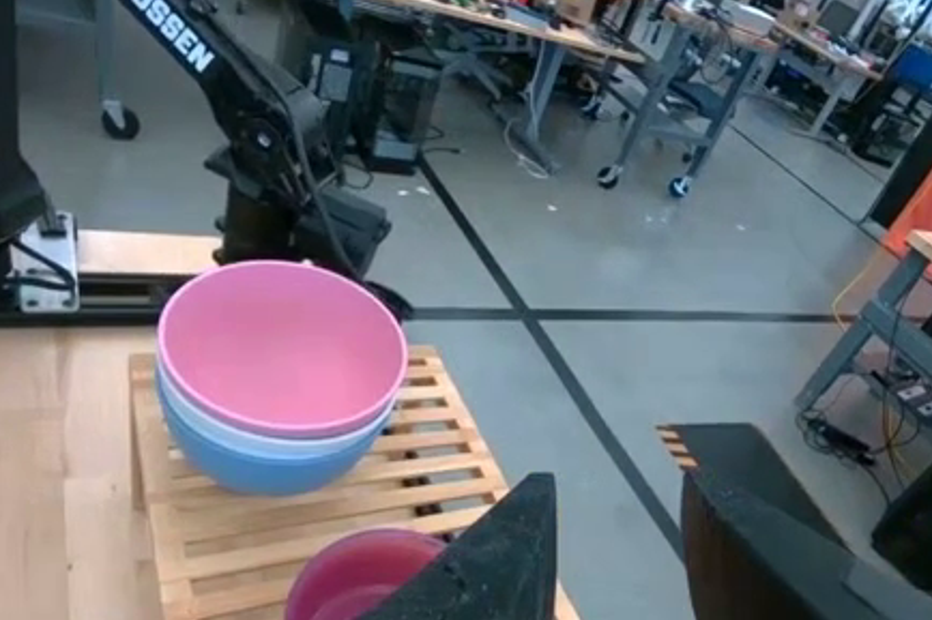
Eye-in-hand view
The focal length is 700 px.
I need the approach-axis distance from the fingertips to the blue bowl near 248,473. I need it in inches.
10.7 in
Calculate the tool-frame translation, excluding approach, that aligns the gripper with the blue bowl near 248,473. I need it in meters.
0.190 m to the left, 0.142 m down
